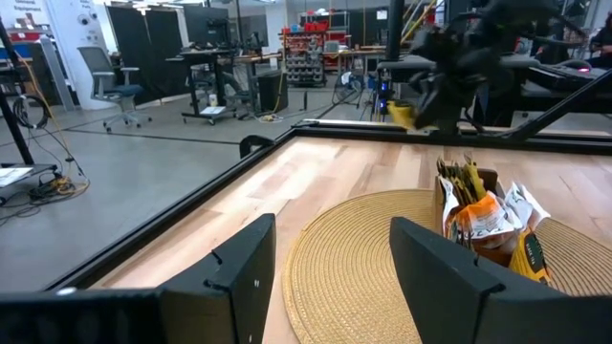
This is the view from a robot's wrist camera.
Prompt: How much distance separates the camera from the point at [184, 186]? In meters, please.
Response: 2.313

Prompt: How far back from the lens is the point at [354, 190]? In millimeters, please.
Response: 504

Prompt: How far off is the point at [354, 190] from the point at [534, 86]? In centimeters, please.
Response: 84.1

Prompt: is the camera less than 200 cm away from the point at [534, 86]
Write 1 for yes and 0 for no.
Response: 1

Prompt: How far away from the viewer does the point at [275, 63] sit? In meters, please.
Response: 4.798

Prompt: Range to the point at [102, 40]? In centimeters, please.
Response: 396.2

